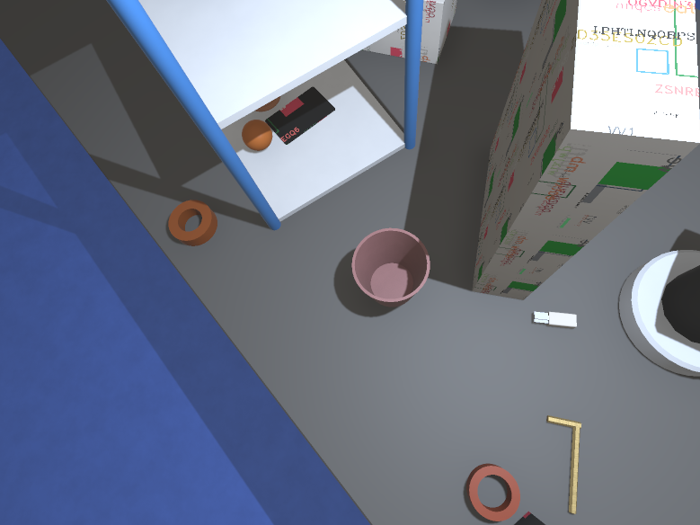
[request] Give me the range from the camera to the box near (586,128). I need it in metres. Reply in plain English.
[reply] Looking through the camera, the box near (586,128) is about 0.208 m away.
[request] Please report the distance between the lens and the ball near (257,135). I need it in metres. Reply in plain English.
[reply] The depth at the ball near (257,135) is 0.550 m.
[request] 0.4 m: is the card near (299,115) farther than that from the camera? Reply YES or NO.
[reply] YES
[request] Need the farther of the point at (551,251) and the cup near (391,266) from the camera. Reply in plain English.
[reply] Comparing the point at (551,251) with the cup near (391,266), the object at greater depth is the cup near (391,266).
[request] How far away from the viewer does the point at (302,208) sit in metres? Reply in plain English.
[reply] Looking through the camera, the point at (302,208) is about 0.558 m away.
